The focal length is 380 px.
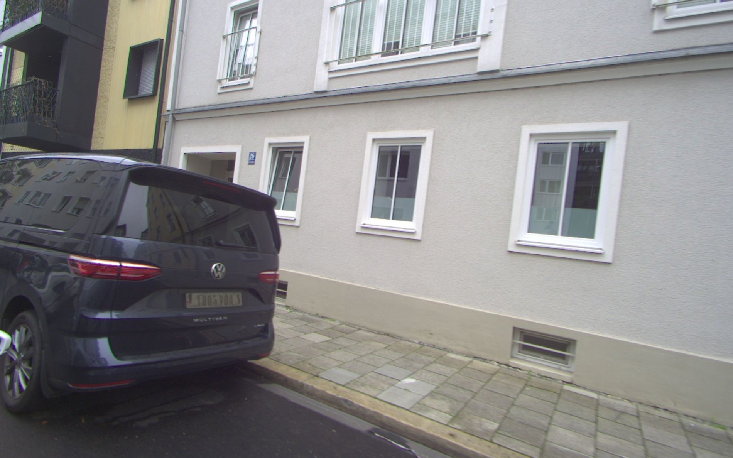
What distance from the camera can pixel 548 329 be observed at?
183 inches

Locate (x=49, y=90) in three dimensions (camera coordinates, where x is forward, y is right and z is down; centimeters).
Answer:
(1057, -869, -365)

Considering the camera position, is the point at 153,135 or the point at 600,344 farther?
the point at 153,135

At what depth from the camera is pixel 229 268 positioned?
10.2 feet

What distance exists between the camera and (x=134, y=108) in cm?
1029

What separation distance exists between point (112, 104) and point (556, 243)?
39.2 ft

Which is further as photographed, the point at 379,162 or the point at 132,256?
the point at 379,162

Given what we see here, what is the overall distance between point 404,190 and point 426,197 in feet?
15.6

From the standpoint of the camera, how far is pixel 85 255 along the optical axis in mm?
2420

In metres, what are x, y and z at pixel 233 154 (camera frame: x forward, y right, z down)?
(8.46, -2.92, -1.57)

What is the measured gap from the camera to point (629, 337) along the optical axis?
4.24m

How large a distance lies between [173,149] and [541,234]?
326 inches

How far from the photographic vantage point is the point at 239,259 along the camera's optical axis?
3.23 metres

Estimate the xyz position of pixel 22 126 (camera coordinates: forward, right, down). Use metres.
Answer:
(10.37, -9.24, -2.64)

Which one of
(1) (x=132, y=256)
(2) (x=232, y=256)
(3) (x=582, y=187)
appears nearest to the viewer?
(1) (x=132, y=256)

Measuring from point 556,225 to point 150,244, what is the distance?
4.50 metres

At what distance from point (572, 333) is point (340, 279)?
3.47 meters

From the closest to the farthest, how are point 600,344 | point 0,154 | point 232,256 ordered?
point 232,256 → point 600,344 → point 0,154

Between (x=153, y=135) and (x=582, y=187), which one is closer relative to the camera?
(x=582, y=187)

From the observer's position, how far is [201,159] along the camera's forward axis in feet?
30.6

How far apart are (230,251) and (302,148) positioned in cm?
440

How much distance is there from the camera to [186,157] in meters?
8.99

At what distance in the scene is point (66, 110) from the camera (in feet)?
35.6
